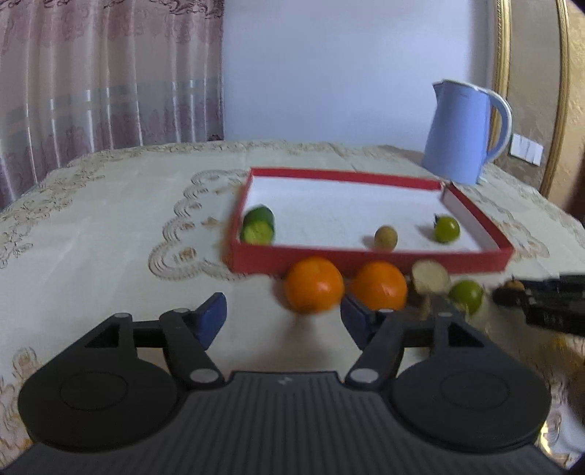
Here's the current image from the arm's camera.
Q: If the camera were focused on the blue electric kettle, would switching to the orange seen at (313,282) mean focusing farther away?
A: no
Q: With the photo rotated by one half turn, is the blue electric kettle to the right or left of the orange seen at (313,282)?
A: left
Q: If you ran a tape measure from the lens to each object, which of the blue electric kettle or the orange seen at (313,282) would give the larger reading?
A: the blue electric kettle
Q: Seen from the camera, is the motion left or right when the hand shifts sideways from where the blue electric kettle is to where the orange seen at (313,282) is?
A: left
